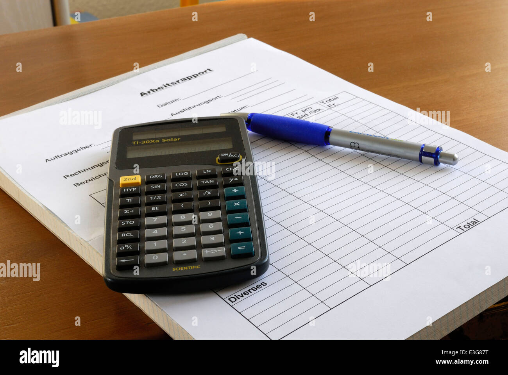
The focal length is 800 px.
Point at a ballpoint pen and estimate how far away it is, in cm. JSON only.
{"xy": [343, 139], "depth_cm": 50.0}
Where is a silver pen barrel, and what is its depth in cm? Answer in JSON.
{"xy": [392, 147], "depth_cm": 49.0}
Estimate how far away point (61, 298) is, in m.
0.413
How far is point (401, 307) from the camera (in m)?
0.389
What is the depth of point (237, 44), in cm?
63.8
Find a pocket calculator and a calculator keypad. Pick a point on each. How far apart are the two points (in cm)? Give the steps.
Pocket calculator: at (183, 208), depth ~ 43.0 cm
Calculator keypad: at (183, 219), depth ~ 42.5 cm
Offset across the image ~ 0.6 cm
Depth offset = 43.0 - 42.5 = 0.5 cm
Total distance = sqrt(offset across the image**2 + depth offset**2) = sqrt(0.6**2 + 0.5**2) = 0.8 cm
